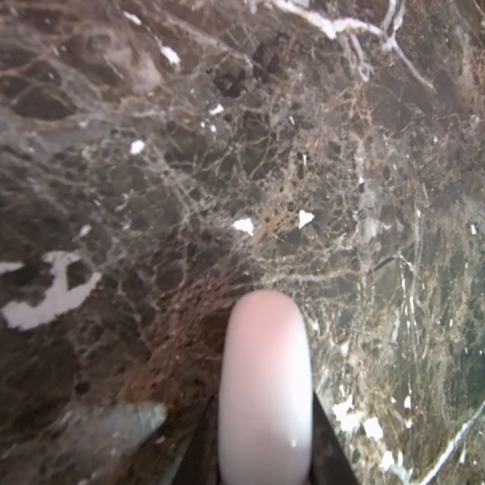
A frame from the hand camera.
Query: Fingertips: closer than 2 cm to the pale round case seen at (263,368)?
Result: No
